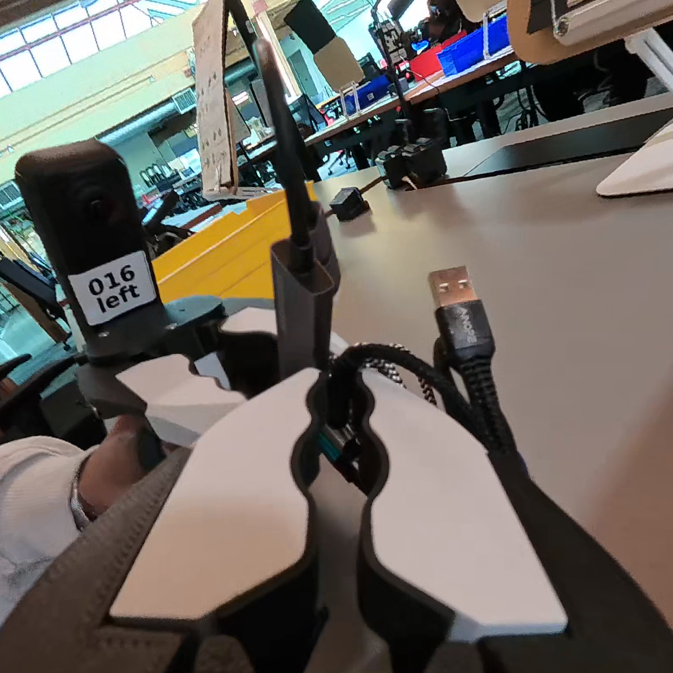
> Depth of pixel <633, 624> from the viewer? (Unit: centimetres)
about 6 cm
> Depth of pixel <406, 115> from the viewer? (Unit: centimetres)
about 241 cm
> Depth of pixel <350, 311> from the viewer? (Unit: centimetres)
about 50 cm
